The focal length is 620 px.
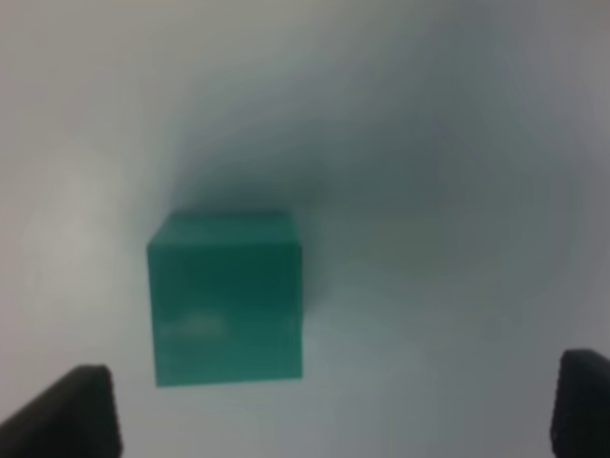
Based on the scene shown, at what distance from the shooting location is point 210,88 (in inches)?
7.59

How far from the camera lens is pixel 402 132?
20.0 centimetres

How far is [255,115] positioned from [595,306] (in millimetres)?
132

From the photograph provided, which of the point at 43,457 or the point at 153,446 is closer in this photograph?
the point at 43,457

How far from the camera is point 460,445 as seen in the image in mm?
217

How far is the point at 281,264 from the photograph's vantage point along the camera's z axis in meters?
0.161

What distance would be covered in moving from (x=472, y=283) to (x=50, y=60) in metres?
0.150

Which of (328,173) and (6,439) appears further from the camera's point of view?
(328,173)

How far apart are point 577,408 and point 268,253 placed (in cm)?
8.1

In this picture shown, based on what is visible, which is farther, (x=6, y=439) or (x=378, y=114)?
(x=378, y=114)

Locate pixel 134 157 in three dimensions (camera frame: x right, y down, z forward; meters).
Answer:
(-0.053, -0.022, 0.194)

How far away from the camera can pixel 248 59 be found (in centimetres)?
19.2

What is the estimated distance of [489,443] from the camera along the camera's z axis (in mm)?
218

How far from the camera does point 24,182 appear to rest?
0.191m

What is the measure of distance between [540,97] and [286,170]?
0.281 feet

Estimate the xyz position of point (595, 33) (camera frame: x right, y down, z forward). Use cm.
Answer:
(9.4, -6.3, 20.2)

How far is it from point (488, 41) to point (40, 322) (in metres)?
0.168

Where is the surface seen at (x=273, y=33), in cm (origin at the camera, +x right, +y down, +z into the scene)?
(-1.0, -6.0, 19.2)

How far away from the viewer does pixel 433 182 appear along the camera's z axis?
20.2 cm

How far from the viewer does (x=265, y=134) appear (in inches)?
7.80

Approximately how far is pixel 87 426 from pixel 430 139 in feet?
0.451
